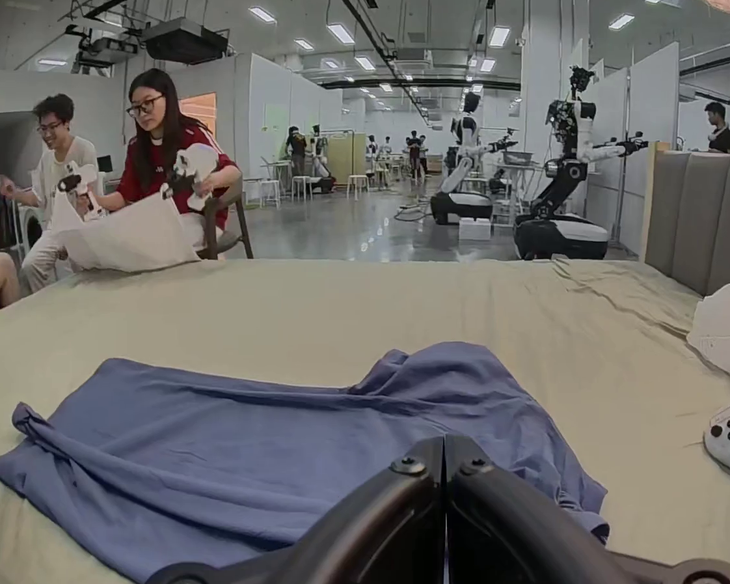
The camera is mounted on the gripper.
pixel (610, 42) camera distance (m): 4.803
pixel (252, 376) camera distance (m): 0.515
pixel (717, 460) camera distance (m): 0.244
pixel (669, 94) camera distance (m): 1.710
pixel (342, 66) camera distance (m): 6.873
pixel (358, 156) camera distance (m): 6.765
